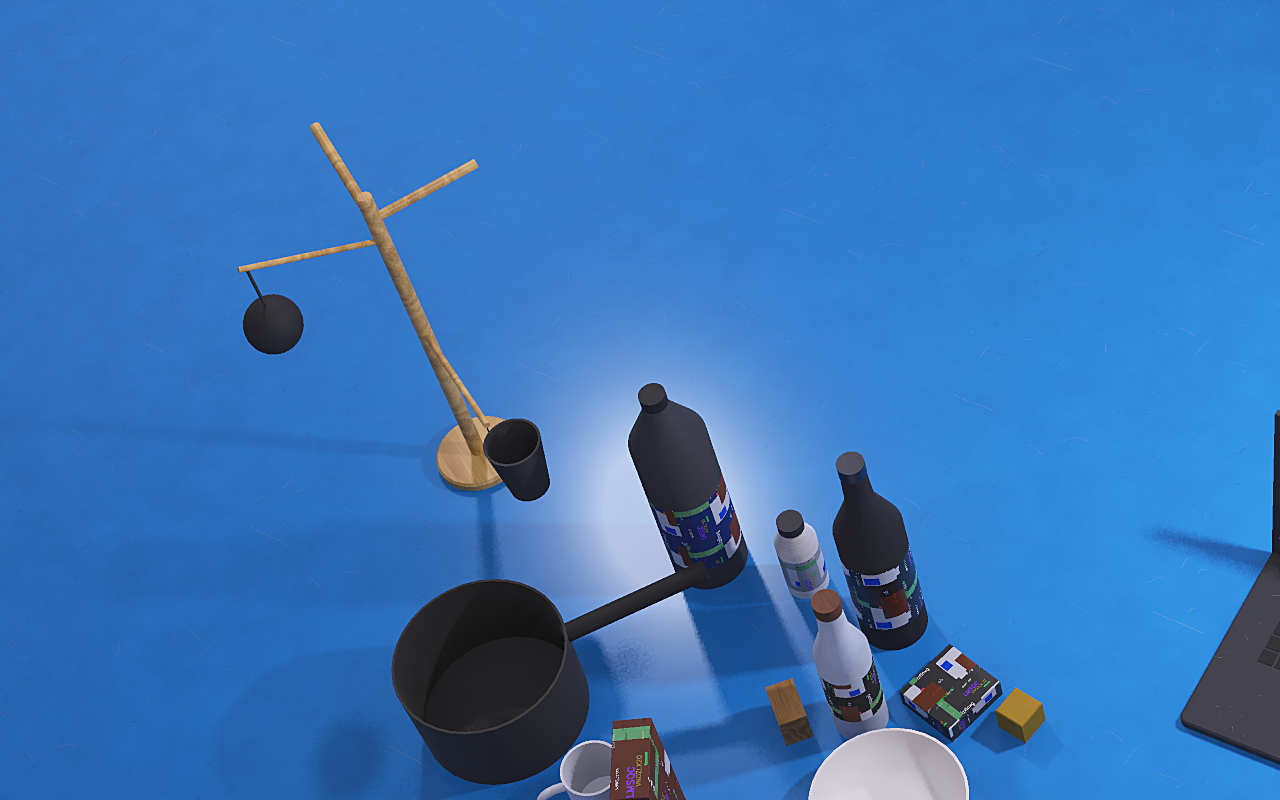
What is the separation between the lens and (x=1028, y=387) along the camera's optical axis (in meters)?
3.193

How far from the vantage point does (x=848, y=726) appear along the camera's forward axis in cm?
293.3

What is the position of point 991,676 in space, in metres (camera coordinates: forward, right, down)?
(2.934, 0.378, 0.297)

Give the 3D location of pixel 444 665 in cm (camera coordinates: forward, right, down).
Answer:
(312.2, -22.3, 30.3)

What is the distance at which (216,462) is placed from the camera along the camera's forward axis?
3405 mm

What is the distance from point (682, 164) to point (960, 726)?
0.945 metres

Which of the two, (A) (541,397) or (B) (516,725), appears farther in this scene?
(A) (541,397)

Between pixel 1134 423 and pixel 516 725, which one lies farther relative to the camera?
pixel 1134 423

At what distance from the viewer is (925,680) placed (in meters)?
2.950

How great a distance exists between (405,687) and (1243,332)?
1049 millimetres

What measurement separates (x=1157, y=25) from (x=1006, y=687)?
997 millimetres

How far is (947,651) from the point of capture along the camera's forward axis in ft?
9.731

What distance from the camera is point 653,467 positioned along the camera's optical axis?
2.945 m

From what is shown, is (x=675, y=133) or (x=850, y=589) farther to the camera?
(x=675, y=133)

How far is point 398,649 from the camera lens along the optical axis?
9.927 ft

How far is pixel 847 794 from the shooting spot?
9.537 ft

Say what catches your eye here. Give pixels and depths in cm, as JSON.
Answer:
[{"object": "bottle", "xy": [846, 669], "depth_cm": 284.4}]

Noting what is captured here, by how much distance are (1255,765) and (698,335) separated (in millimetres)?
897
